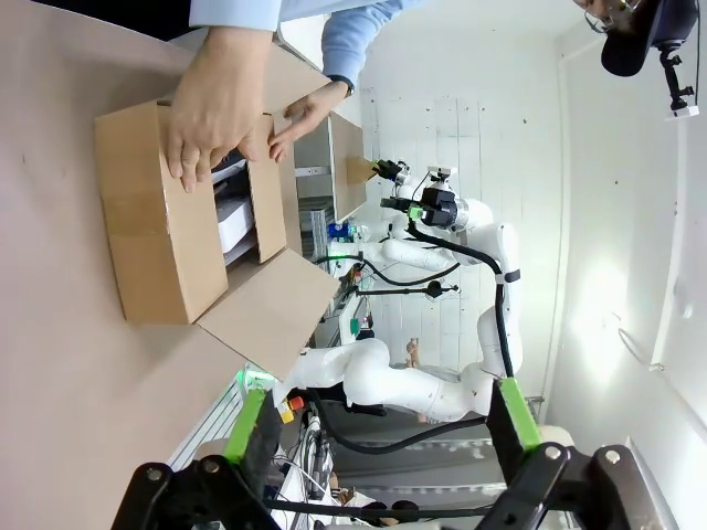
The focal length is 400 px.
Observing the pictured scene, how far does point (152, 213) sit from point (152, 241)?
35 millimetres

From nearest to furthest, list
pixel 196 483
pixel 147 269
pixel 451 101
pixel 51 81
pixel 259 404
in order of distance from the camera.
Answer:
pixel 196 483 < pixel 259 404 < pixel 51 81 < pixel 147 269 < pixel 451 101

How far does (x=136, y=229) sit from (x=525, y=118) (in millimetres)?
3154

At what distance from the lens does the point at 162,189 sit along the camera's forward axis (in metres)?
0.418

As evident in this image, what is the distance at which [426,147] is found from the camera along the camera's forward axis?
9.917 feet

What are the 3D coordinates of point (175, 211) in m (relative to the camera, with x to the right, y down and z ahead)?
(-0.201, -0.074, 0.443)

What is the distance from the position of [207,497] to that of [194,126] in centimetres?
37.2

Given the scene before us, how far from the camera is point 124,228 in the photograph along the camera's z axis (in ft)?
1.453

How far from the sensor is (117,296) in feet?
1.593

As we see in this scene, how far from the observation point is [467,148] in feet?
9.718

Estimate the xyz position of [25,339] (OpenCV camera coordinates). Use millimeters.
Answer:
(-340, 70, 328)

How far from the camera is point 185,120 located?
14.63 inches

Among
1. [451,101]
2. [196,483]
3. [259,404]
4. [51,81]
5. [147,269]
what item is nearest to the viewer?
[196,483]

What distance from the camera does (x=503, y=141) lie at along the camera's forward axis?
9.511 feet

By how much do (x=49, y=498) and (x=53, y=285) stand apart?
25.0 cm

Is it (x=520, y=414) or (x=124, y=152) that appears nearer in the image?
(x=520, y=414)

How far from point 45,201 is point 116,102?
17.1cm

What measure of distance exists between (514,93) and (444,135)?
0.690 meters

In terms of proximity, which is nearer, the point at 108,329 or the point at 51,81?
the point at 51,81

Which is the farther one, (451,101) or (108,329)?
(451,101)

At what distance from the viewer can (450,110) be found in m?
2.914

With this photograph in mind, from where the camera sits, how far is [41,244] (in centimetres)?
35.0

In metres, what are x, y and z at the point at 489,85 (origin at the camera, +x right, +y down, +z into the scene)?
(1.155, -1.496, 2.807)
